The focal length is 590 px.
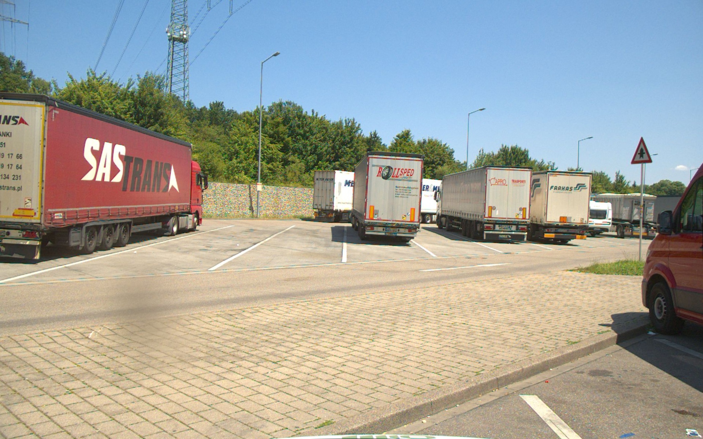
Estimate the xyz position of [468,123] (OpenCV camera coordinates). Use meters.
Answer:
(13.06, -10.31, 69.21)

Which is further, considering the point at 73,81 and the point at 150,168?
the point at 73,81

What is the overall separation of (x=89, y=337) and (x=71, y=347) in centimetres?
39

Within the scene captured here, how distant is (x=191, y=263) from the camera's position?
1673cm

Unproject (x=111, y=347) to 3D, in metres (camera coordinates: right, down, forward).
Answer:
(-2.46, 1.25, 5.89)

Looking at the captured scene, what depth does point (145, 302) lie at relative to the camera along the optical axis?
9.53m

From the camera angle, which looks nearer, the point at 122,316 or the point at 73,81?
the point at 122,316

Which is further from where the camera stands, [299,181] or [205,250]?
[299,181]

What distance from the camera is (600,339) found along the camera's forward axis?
7.13m

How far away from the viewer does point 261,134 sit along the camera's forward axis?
51919 millimetres

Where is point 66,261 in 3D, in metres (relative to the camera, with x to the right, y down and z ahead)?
(-7.75, 1.16, 15.75)

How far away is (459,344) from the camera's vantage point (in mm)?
6595

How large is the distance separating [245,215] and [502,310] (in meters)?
40.2

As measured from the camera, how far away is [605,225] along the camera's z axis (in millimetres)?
44736

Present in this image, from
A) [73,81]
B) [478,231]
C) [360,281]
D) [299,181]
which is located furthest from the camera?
[299,181]

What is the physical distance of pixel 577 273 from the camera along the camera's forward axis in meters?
14.5

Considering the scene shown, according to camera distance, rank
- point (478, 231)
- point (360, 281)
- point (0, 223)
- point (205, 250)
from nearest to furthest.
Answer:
1. point (360, 281)
2. point (0, 223)
3. point (205, 250)
4. point (478, 231)

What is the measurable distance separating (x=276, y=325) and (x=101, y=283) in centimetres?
655

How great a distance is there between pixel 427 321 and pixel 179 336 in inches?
125

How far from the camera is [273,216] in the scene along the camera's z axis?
49590 millimetres

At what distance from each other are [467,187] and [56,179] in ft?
85.2

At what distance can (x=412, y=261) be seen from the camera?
64.5 ft

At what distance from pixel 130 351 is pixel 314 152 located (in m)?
52.5
